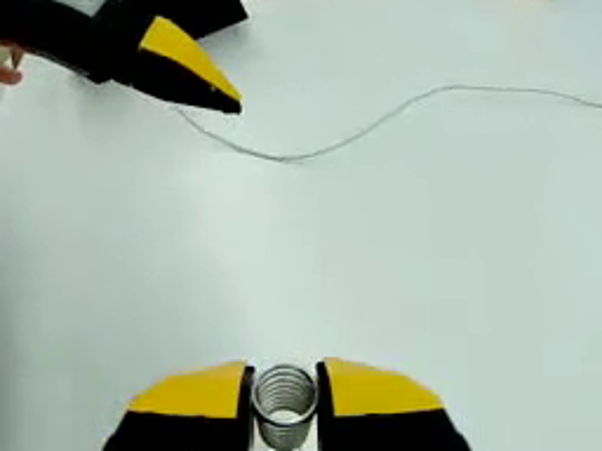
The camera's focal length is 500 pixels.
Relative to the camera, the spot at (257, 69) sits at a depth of 19.2 inches.
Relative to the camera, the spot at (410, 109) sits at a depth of 16.7 inches.
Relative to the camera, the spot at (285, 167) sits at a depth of 14.5 inches.
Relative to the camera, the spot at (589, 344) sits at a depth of 9.5 inches.
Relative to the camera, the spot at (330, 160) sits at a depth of 14.6 inches.
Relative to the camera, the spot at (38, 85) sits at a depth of 18.9 inches.
